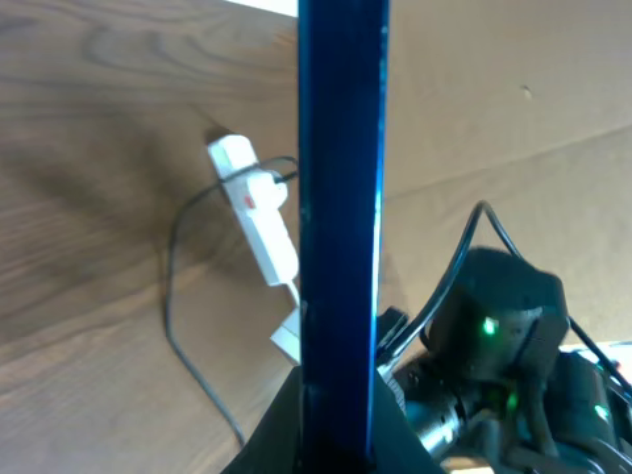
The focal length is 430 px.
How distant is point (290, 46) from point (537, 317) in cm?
74.1

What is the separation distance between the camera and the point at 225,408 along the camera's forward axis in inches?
18.88

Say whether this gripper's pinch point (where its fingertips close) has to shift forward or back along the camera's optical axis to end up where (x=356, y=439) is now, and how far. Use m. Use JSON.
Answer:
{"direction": "back", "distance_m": 0.033}

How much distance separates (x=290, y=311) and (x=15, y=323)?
34.7 centimetres

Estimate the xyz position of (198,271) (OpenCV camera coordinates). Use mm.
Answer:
(-133, 40, 495)

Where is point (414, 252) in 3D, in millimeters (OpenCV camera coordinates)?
(220, 34, 946)

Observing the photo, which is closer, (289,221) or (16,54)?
(16,54)

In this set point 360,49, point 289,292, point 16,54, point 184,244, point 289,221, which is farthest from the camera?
point 289,221

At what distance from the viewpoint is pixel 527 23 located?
2.281ft

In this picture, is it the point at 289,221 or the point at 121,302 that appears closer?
the point at 121,302

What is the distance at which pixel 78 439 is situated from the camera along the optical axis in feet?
1.142

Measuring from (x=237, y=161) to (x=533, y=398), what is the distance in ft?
1.407

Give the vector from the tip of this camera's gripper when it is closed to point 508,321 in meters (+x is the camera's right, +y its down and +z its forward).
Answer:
(0.101, 0.013, 0.133)

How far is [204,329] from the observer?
48.2 cm

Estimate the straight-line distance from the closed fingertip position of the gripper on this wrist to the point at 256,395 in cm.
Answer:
46.3

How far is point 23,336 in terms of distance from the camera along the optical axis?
33.3cm

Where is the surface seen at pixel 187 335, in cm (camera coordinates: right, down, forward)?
(-13.6, 10.4, 46.1)

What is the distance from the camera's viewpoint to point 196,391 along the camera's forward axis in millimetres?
453

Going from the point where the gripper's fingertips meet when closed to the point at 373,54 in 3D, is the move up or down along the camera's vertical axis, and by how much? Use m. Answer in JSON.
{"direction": "up", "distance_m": 0.056}

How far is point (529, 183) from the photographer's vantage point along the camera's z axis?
78.0cm

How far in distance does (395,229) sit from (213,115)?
1.658ft

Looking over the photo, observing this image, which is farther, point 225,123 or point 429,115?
point 429,115

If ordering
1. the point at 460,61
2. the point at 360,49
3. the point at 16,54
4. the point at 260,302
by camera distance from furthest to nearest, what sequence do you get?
the point at 460,61, the point at 260,302, the point at 16,54, the point at 360,49

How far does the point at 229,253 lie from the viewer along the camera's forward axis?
54.6 centimetres

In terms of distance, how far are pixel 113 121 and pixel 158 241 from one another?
0.429 ft

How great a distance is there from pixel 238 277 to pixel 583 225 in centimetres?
62.9

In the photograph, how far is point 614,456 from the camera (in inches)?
9.23
